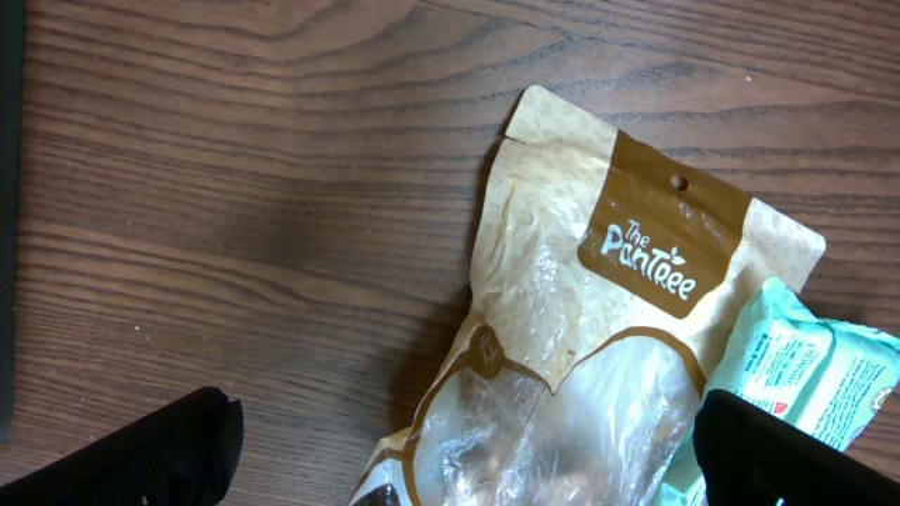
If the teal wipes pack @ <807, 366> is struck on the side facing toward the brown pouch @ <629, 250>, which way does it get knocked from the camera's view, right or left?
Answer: right
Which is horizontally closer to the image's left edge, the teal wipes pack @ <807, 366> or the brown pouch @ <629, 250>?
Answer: the brown pouch
